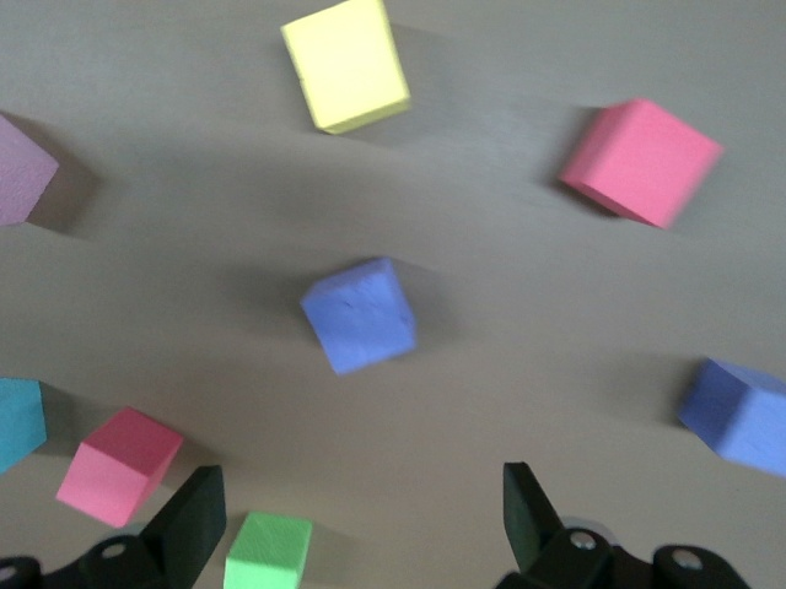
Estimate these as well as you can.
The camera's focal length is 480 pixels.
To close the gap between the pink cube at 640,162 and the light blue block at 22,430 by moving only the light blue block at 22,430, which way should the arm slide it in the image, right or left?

right

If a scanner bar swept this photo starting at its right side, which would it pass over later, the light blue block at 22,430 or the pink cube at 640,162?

the light blue block

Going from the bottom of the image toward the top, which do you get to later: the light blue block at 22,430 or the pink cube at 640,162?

the pink cube

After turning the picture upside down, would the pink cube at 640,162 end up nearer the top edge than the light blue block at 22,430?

no

